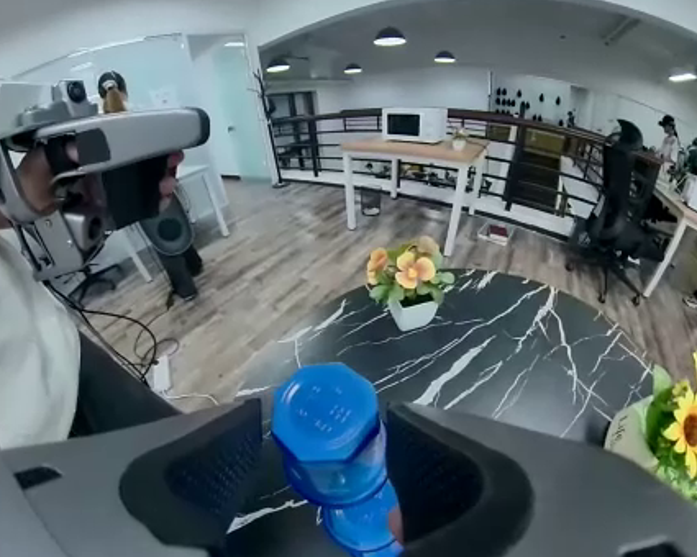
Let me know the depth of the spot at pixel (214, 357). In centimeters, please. Its depth is about 124.0 centimeters.
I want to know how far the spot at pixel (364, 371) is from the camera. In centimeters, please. 36.8 centimeters, roughly.
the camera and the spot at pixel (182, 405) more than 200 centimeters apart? no
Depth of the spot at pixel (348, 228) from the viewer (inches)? I'd estimate 92.0 inches.
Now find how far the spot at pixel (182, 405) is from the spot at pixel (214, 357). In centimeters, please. The distance is about 31.4 centimeters.
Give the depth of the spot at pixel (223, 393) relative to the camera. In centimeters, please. The depth is 107.5 centimeters.
